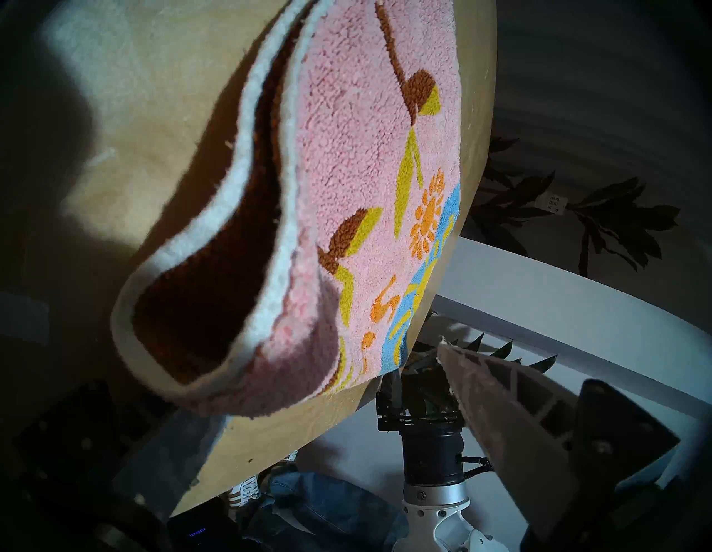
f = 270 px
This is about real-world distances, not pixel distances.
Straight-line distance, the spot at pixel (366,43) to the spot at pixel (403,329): 322 mm.
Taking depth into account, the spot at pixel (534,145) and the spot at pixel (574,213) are 350 mm apart.
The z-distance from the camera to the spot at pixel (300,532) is 723 mm.
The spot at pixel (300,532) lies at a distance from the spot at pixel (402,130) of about 1085 mm.
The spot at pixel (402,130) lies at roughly 148 mm from the camera.
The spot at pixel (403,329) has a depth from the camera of 363 mm.
